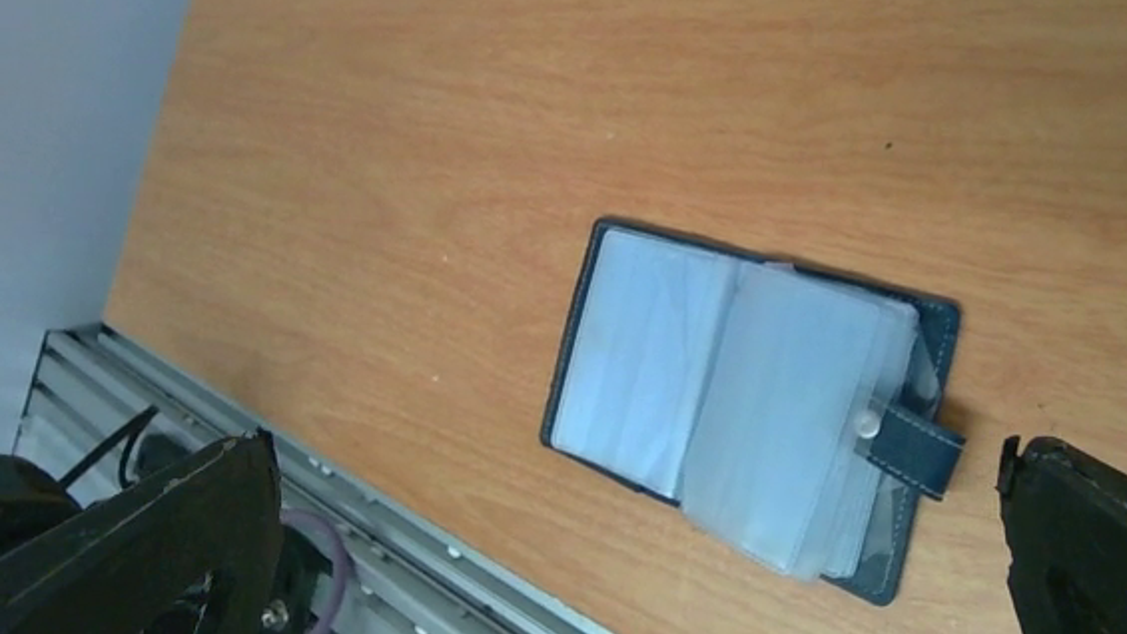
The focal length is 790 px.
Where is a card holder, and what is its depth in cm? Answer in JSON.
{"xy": [902, 441], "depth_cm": 24.9}
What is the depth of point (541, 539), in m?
0.343
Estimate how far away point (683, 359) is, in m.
0.308
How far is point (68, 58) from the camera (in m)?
0.629
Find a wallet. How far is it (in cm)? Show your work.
Pixel: (751, 387)
Opposite edges: (723, 539), (796, 262)
Span in pixels = sqrt((796 - 723)^2 + (539 - 262)^2) = 286 px
Physical span: about 10.2 cm
Depth = focal length * physical span / span in pixels = 790 * 10.2 / 286 = 28.2 cm
